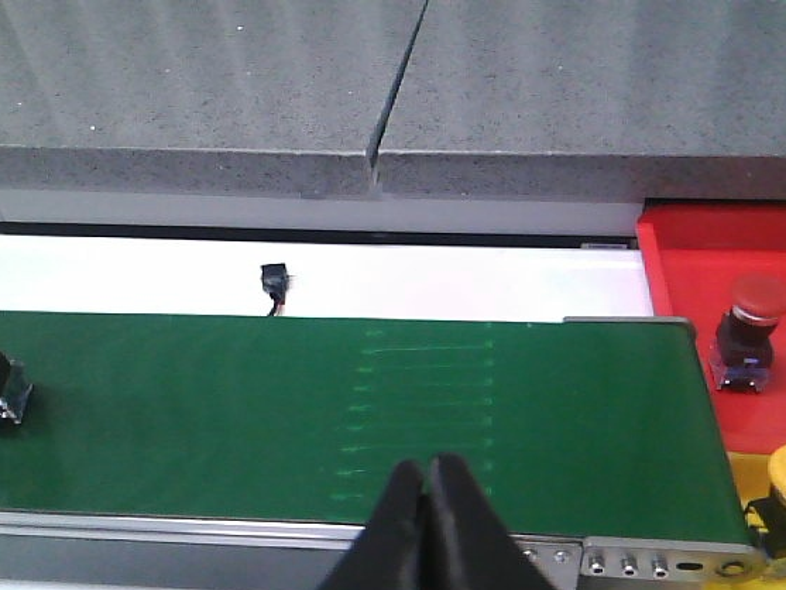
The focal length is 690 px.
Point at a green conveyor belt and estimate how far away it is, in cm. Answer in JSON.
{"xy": [162, 415], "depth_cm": 39.1}
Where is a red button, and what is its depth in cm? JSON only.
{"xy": [761, 295], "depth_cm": 42.8}
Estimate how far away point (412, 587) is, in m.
0.077
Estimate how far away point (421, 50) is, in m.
0.700
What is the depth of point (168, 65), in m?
0.700
